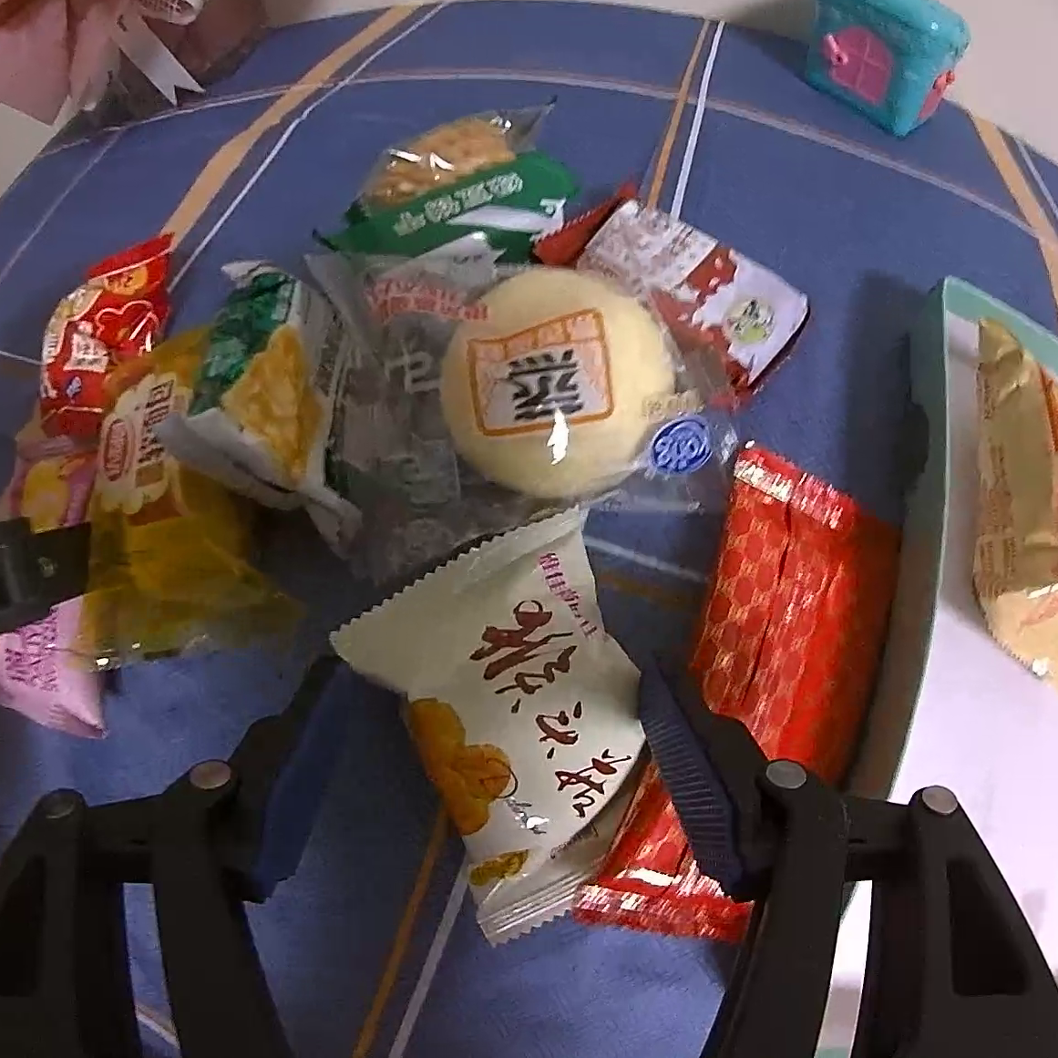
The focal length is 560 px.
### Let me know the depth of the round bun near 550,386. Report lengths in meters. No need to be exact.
Approx. 0.11 m

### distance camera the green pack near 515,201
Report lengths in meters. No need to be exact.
Approx. 0.14 m

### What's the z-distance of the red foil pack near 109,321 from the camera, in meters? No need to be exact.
Approx. 0.16 m

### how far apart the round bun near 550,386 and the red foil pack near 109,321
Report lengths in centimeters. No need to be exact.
Approx. 17 cm

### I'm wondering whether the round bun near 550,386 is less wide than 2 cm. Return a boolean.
False

